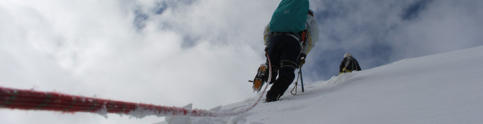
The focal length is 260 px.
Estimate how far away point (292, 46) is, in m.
3.523
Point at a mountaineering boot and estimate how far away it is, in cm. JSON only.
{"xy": [261, 77], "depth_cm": 364.1}
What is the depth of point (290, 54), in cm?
345.3
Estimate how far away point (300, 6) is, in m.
3.656
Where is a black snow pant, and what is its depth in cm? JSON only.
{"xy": [282, 63], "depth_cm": 341.4}
